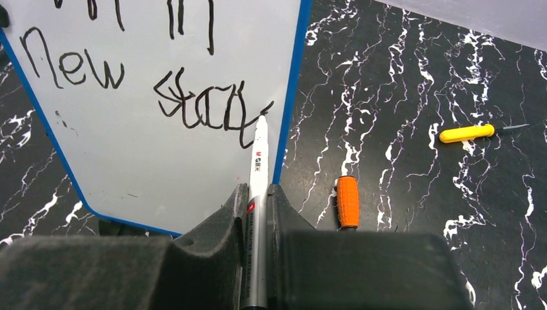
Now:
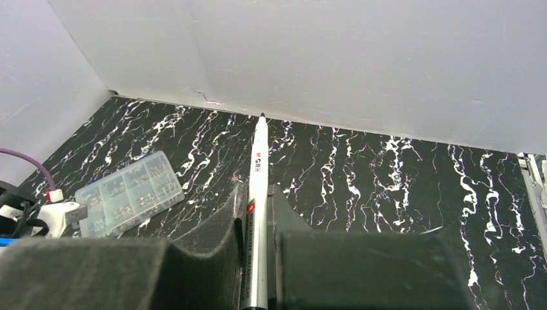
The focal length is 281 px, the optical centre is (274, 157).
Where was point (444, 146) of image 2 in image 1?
[530, 50]
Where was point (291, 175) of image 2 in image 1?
[354, 47]
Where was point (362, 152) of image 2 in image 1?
[437, 40]
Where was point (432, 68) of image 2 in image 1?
out of view
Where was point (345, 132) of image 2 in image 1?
[418, 16]
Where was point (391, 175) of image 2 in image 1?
[469, 68]
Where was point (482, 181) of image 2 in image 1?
out of view
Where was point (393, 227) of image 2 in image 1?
[470, 118]
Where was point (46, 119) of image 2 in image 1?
out of view
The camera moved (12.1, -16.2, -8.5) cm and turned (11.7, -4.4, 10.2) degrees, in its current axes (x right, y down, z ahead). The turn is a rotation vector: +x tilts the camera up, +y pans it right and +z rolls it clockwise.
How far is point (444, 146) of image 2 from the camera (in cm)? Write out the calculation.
Match in image 1: (530, 50)
Lens distortion: small
With the camera's turn undone = (530, 50) rotated by (-11.7, 4.4, -10.2) degrees = (533, 62)
Shift in x = 533 − 444 = 89 px
Pixels from centre = 533 − 274 = 259 px
Depth = (focal length × move right − pixels from centre × move ahead) / shift = (281 × 12.1 − 259 × (-8.5)) / 89 = (3400.1 − (-2201.5)) / 89 = 5601.6 / 89 = 62.9 cm
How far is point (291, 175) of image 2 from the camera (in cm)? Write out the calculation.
Match in image 1: (354, 47)
Lens distortion: small
With the camera's turn undone = (354, 47) rotated by (-11.7, 4.4, -10.2) degrees = (357, 94)
Shift in y = 94 − 175 = -81 px
Pixels from centre = 94 − 157 = -63 px
Depth = (focal length × move down − pixels from centre × move ahead) / shift = (281 × (-16.2) − (-63) × (-8.5)) / (-81) = (-4552.2 − 535.5) / (-81) = -5087.7 / (-81) = 62.8 cm
